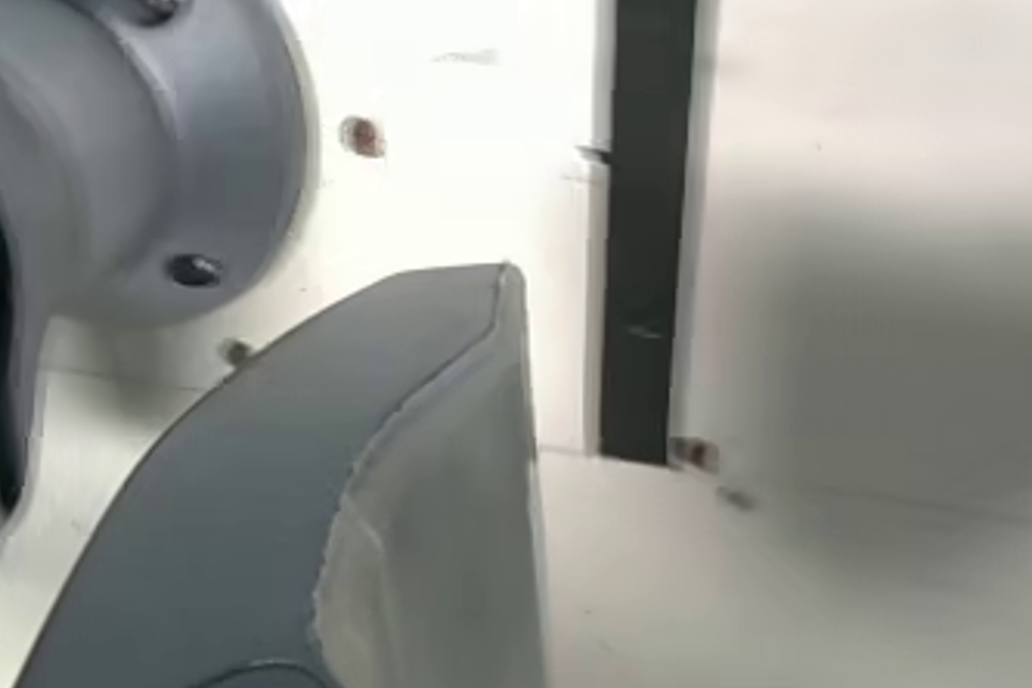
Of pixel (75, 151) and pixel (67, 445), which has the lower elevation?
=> Pixel (67, 445)
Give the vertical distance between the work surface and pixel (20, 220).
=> About 7.4 cm
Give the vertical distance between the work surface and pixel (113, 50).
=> About 2.6 cm
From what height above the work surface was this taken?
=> About 23.8 cm
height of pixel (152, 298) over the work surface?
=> About 1.7 cm
